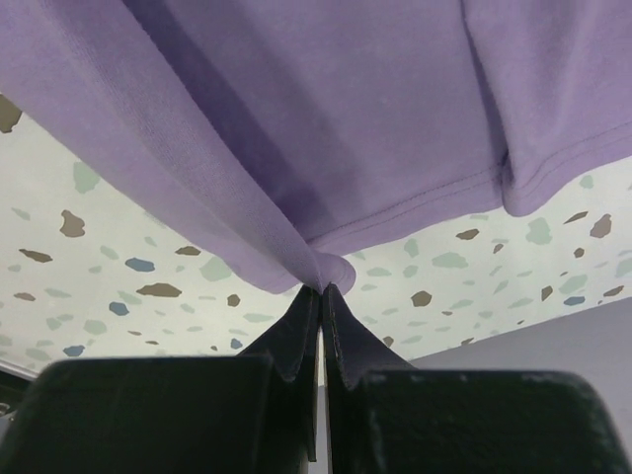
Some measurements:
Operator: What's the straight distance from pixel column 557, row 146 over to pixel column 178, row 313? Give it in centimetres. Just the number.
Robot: 24.0
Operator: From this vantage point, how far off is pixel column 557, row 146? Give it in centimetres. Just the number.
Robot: 17.5
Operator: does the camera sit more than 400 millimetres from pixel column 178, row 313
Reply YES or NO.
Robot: NO
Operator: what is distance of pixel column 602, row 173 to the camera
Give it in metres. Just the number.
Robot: 0.195
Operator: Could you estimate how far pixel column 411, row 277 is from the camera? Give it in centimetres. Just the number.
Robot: 24.8
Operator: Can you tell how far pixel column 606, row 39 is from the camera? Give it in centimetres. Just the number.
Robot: 14.6
